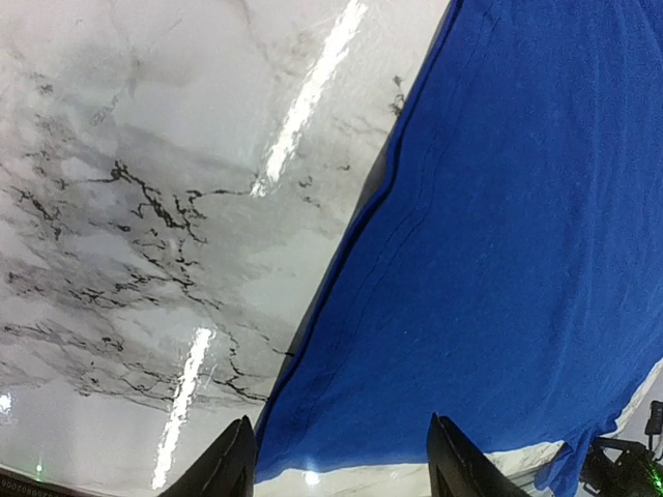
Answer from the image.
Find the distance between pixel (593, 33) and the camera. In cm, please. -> 12.5cm.
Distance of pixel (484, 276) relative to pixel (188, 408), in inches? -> 5.5in.
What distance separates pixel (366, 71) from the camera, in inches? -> 4.0in.
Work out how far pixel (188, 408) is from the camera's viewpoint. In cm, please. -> 12.3cm.
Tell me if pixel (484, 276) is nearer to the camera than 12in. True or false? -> True.
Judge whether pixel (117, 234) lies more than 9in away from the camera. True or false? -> False.
